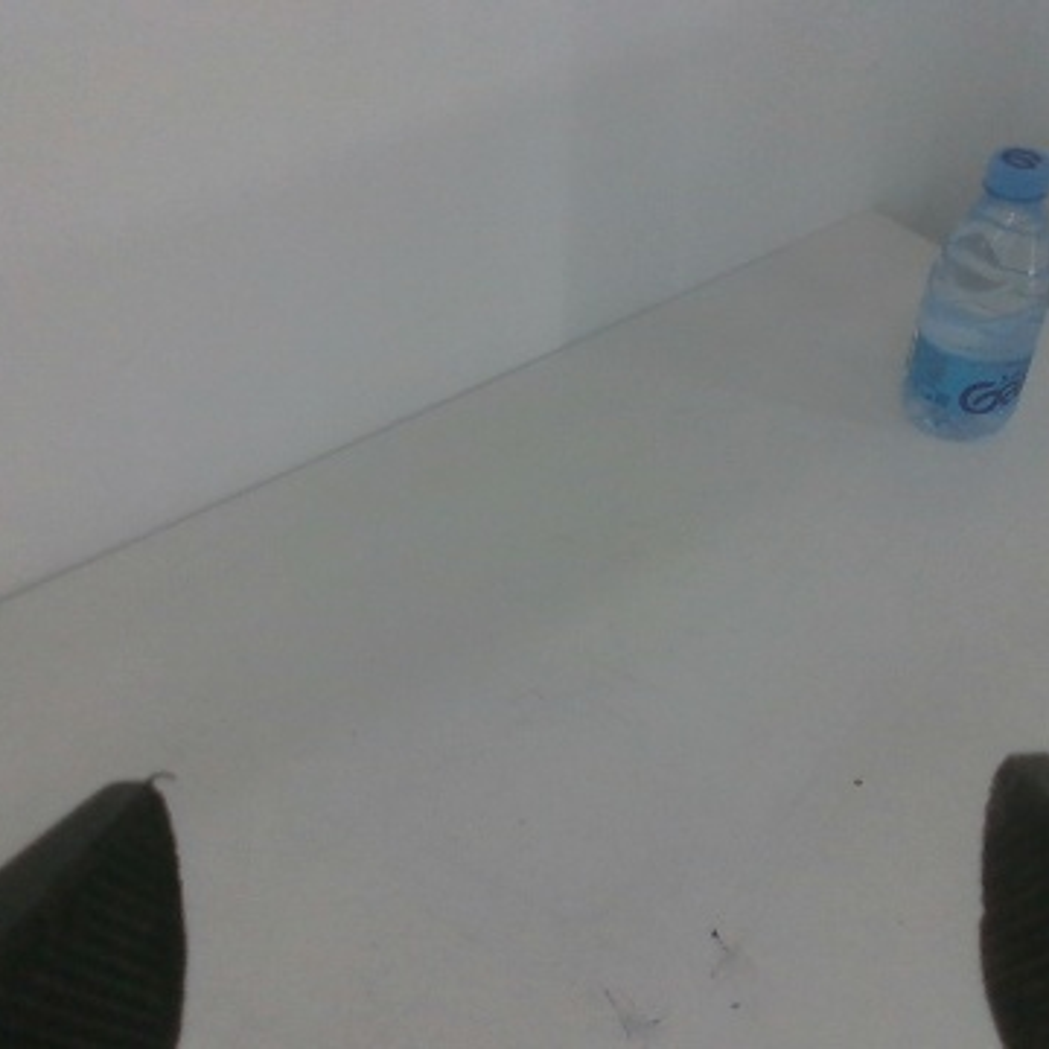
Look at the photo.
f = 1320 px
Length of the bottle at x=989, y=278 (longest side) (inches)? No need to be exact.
~6 in
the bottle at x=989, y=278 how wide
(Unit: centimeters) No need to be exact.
~6 cm
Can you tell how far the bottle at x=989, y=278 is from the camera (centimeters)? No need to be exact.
~68 cm
